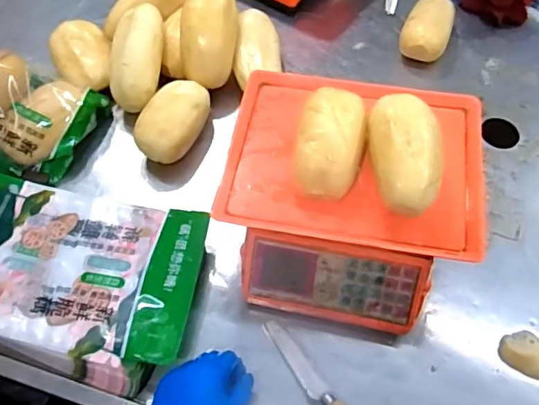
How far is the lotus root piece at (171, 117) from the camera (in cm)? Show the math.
Endpoints: (201, 85), (147, 157)
True size: about 13.3 cm
Size in pixels = sqrt((201 - 147)^2 + (157 - 85)^2) = 90 px
Focal length: about 530 px
Distance = focal length * true size / size in pixels = 530 * 13.3 / 90 = 78.3 cm
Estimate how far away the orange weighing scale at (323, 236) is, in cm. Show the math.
Endpoints: (211, 205), (486, 205)
True size: about 35.4 cm
Size in pixels = 486 - 211 = 275 px
Distance = focal length * true size / size in pixels = 530 * 35.4 / 275 = 68.2 cm
